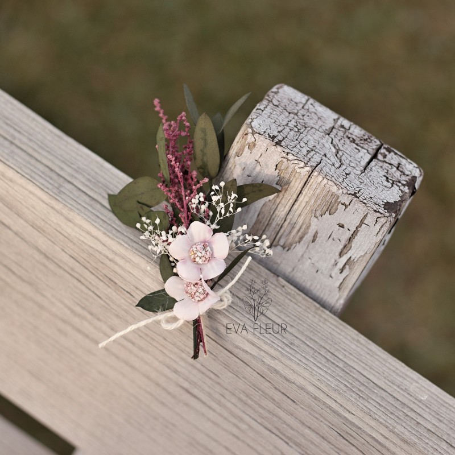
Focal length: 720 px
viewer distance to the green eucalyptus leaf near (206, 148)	12.8in
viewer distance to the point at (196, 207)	13.0in
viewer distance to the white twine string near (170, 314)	12.9in
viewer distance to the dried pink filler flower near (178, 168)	12.5in
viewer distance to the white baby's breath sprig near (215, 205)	12.5in
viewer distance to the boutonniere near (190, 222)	12.9in
